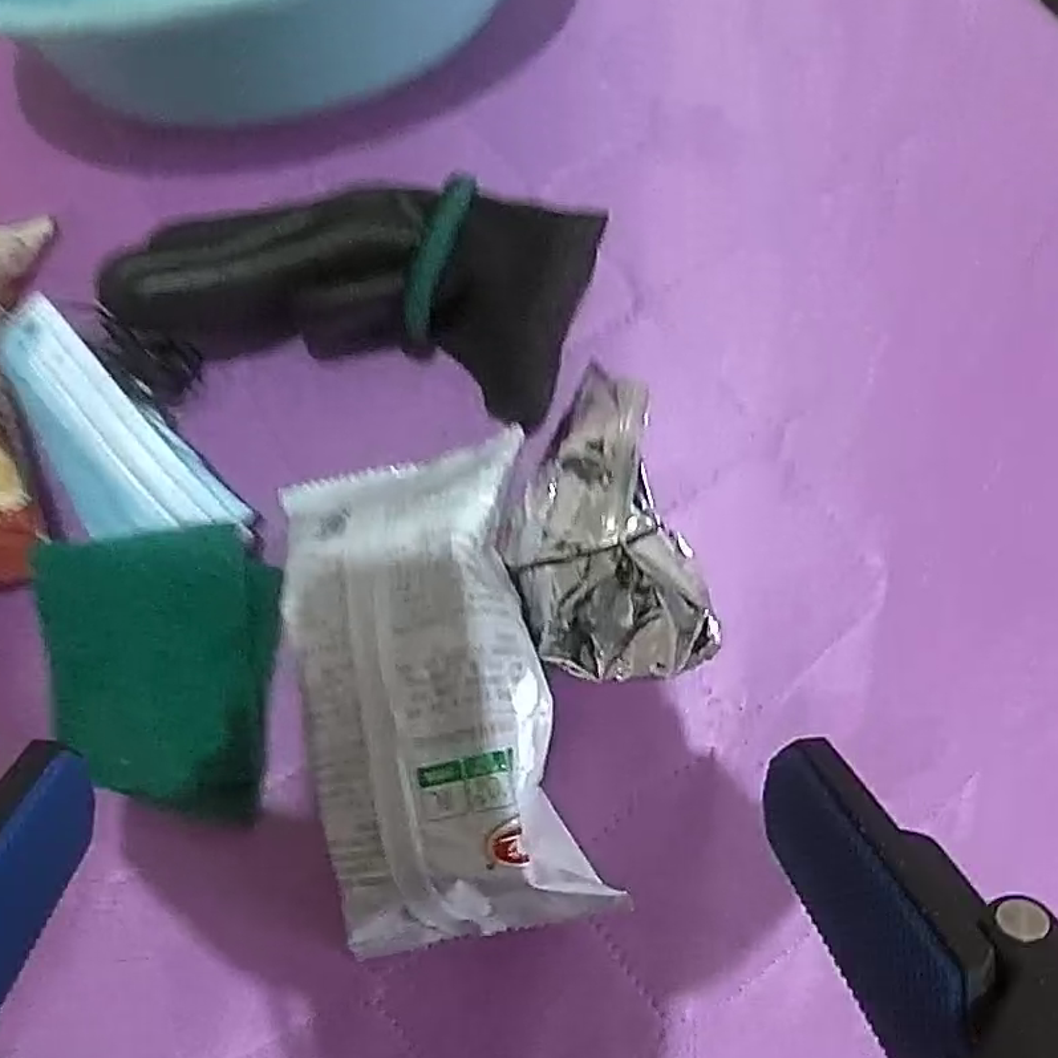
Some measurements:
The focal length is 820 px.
1. How long is it, the foil pouch at <616, 594> in centimeters? Return JSON.
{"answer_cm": 6.6}
2. Find the true width of the foil pouch at <616, 594>. In centimeters, please. Return JSON.
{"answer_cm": 3.9}
3. Quick check: how far is the white plastic bag at <424, 682> from the green cloth at <158, 629> in centimeters? Return JSON.
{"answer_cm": 7.5}
